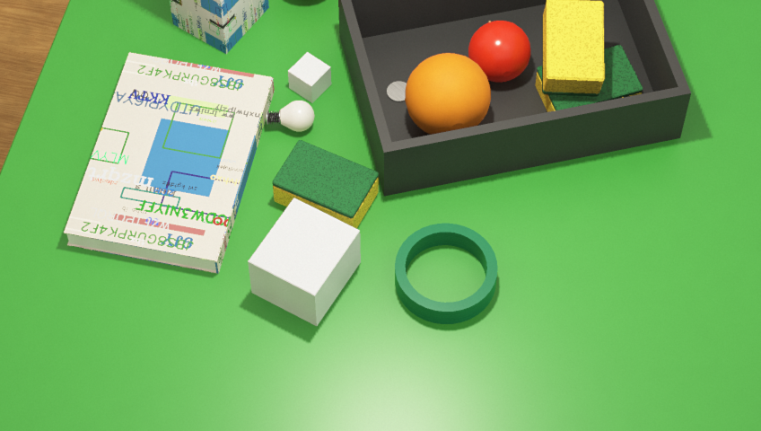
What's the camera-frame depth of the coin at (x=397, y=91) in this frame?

6 ft

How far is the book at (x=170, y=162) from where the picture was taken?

6 ft

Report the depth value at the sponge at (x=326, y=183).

6 ft

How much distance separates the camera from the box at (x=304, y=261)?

5 ft

